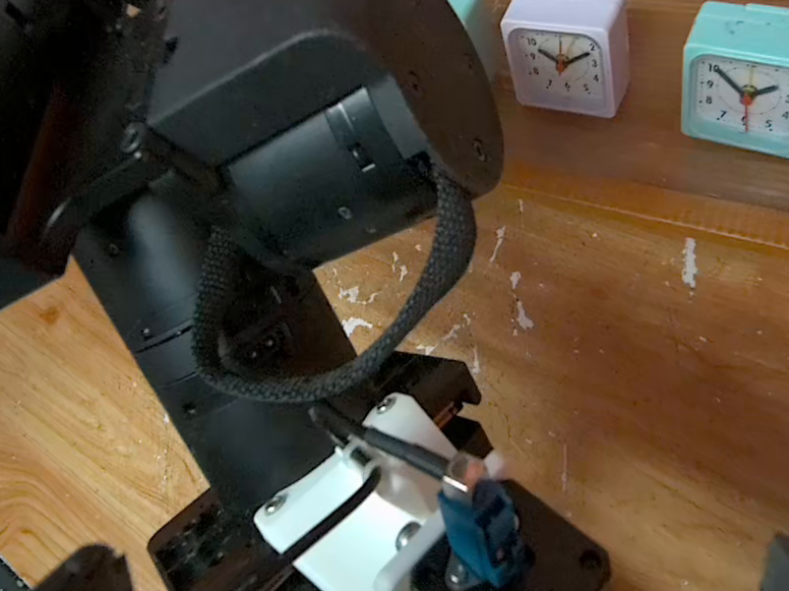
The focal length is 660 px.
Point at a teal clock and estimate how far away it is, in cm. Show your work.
Pixel: (758, 51)
Edges: (736, 147), (768, 6)
Span in pixels = √((768 − 736)² + (147 − 6)²) = 145 px
Actual span ≈ 6.6 cm
Depth = focal length × actual span / span in pixels = 660 × 6.6 / 145 = 30.0 cm
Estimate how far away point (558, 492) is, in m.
0.31
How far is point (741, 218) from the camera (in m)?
0.32
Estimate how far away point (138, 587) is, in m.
0.35
